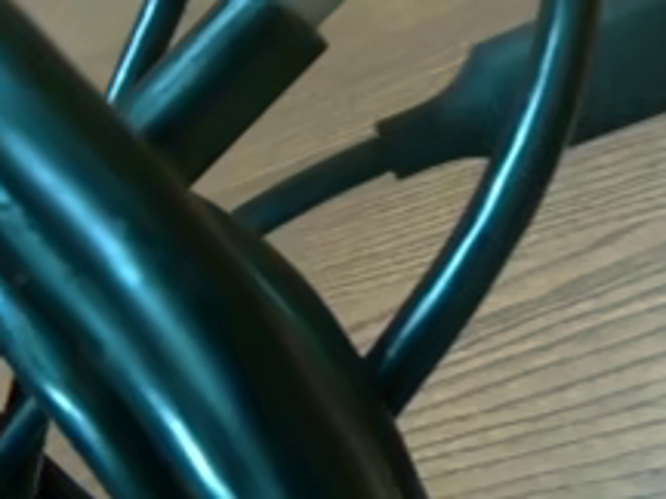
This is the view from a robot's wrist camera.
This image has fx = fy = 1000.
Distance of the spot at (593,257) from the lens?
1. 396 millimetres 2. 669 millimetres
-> 1.
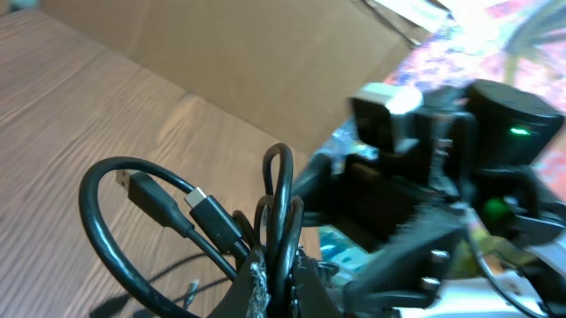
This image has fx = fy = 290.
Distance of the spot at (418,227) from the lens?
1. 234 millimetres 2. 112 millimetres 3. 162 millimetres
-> 3.
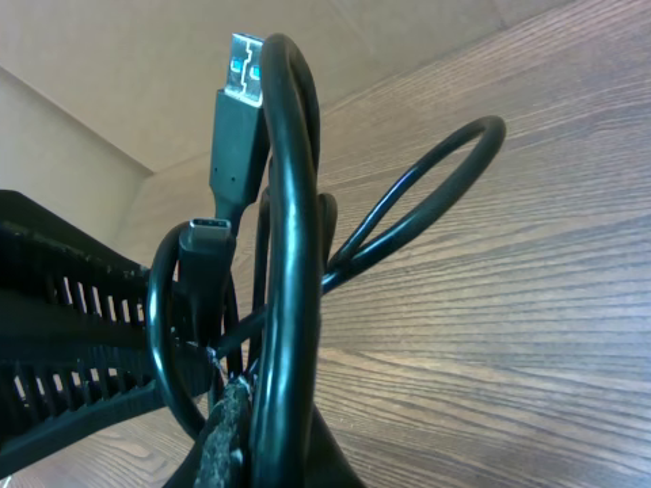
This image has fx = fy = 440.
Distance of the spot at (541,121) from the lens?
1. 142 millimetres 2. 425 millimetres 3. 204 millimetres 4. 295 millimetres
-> 2.
